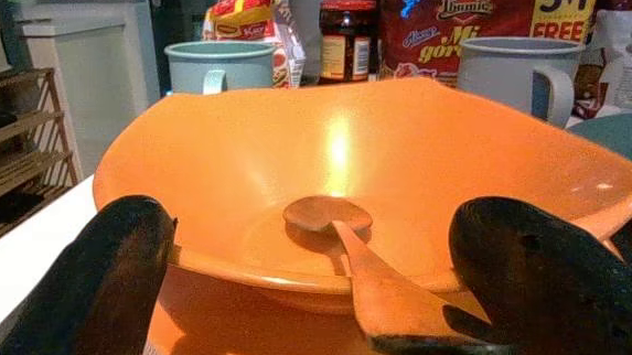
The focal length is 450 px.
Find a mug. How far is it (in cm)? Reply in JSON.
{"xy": [523, 72], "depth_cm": 29.1}
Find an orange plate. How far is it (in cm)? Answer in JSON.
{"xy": [409, 148], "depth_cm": 22.9}
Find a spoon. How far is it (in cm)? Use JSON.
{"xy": [405, 320], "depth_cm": 7.5}
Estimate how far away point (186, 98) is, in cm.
23.2
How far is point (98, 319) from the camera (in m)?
0.06
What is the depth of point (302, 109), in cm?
24.8
